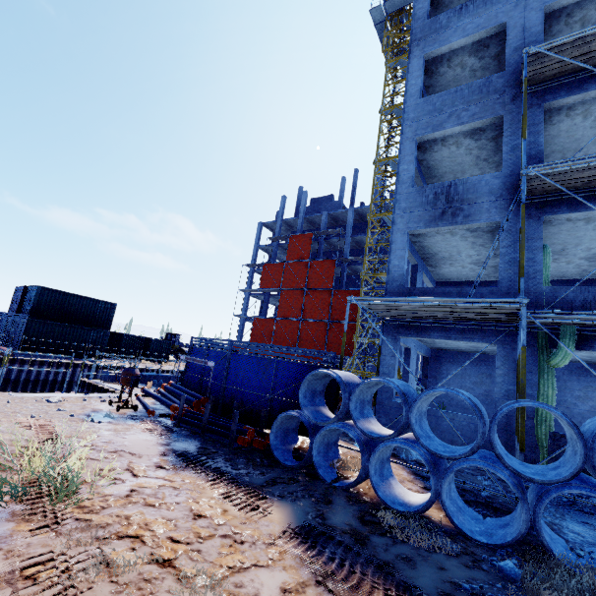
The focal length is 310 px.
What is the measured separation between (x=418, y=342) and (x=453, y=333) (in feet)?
17.6

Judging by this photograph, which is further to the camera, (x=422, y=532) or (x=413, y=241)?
(x=413, y=241)

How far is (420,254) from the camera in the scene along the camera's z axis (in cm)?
1513

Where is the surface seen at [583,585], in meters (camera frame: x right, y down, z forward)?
(3.47, 3.50, 3.81)

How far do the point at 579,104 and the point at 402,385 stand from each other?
11930 millimetres

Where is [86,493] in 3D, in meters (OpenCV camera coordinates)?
(-3.23, 2.98, 4.68)

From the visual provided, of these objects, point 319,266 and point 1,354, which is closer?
point 1,354

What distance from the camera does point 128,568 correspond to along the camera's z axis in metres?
3.21

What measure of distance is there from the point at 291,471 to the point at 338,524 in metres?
2.04

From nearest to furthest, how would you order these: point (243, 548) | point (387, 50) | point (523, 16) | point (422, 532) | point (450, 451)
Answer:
point (243, 548) → point (422, 532) → point (450, 451) → point (523, 16) → point (387, 50)

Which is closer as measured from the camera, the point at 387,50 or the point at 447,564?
the point at 447,564

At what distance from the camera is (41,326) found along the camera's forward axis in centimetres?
2328

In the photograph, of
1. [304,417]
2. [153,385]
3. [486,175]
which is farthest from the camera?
[153,385]

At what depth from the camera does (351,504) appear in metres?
5.64

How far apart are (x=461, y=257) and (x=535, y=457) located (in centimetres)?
894

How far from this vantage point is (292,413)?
7.21 m

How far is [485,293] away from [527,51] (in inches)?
283

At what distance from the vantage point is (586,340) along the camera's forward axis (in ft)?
27.8

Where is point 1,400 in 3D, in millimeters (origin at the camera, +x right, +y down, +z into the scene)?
(-8417, 2929, 8737)

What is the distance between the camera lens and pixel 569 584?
3.85 m

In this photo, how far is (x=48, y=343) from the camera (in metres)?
23.6

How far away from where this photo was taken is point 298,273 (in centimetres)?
4205

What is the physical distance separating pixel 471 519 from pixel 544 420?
4.69 m
